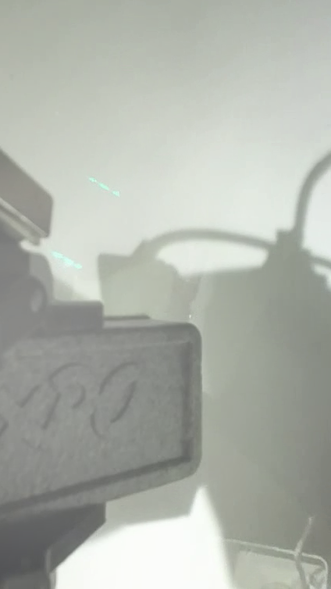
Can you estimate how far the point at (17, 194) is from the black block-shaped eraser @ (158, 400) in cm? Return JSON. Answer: {"result_cm": 8.0}
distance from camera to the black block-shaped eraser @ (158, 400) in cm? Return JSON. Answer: {"result_cm": 16.7}
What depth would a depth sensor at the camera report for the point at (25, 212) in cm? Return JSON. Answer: {"result_cm": 11.4}
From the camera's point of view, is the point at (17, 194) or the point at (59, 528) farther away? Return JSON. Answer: {"result": "point at (59, 528)"}
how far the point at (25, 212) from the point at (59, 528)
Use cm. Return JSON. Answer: {"result_cm": 8.0}
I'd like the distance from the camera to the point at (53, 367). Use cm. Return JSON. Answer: {"result_cm": 14.1}
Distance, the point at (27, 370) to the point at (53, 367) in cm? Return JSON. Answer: {"result_cm": 0.8}
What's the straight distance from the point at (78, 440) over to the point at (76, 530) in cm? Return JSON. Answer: {"result_cm": 2.3}
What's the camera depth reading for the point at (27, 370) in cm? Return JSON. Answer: {"result_cm": 13.6}
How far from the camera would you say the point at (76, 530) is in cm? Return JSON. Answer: {"result_cm": 14.3}
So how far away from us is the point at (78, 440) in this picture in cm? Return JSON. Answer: {"result_cm": 14.8}
